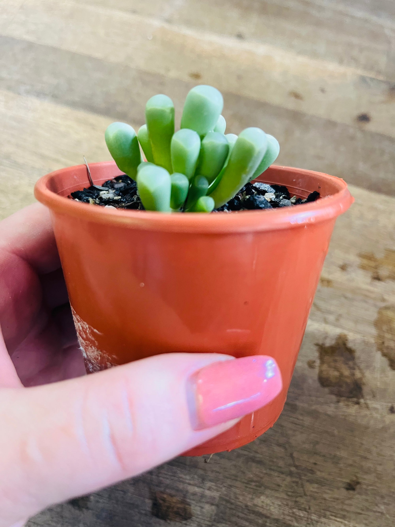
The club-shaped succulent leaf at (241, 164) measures 6 mm across.
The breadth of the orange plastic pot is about 56 mm.
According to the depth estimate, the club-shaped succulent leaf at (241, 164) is 97 mm from the camera.
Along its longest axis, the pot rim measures 63 mm.
